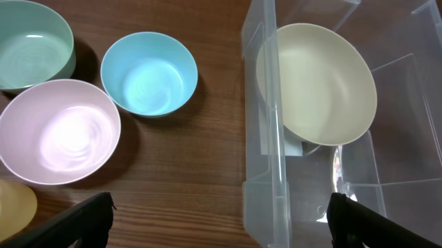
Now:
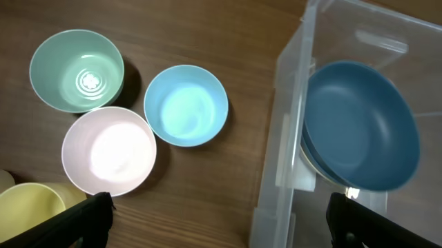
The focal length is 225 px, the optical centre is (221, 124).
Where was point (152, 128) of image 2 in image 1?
[113, 100]
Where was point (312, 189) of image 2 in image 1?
[300, 154]
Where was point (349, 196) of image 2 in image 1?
[336, 157]
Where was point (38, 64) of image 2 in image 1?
out of view
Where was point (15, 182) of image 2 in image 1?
out of view
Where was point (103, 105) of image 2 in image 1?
[47, 80]
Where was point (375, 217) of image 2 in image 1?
on the gripper
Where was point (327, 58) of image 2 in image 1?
[288, 25]
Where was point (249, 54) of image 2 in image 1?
[212, 28]
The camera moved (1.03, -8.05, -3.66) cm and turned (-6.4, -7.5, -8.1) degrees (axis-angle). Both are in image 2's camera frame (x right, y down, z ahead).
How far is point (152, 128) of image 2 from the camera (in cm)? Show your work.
In image 1: (113, 100)
Lens distortion: small
With the camera's turn undone = (113, 100) rotated by (6.4, 7.5, 8.1) degrees = (151, 63)
Shift in y = 63 − 128 = -65 px
Pixels from centre = 63 − 124 = -61 px
Depth = (focal length × move down − pixels from centre × move ahead) / shift = (225 × (-8.05) − (-61) × (-3.66)) / (-65) = (-1811.25 − 223.26) / (-65) = -2034.51 / (-65) = 31.3 cm
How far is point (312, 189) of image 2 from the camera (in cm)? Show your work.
In image 1: (300, 154)
Lens distortion: small
With the camera's turn undone = (300, 154) rotated by (6.4, 7.5, 8.1) degrees = (330, 143)
Shift in y = 143 − 189 = -46 px
Pixels from centre = 143 − 124 = 19 px
Depth = (focal length × move down − pixels from centre × move ahead) / shift = (225 × (-8.05) − 19 × (-3.66)) / (-46) = (-1811.25 − (-69.54)) / (-46) = -1741.71 / (-46) = 37.9 cm
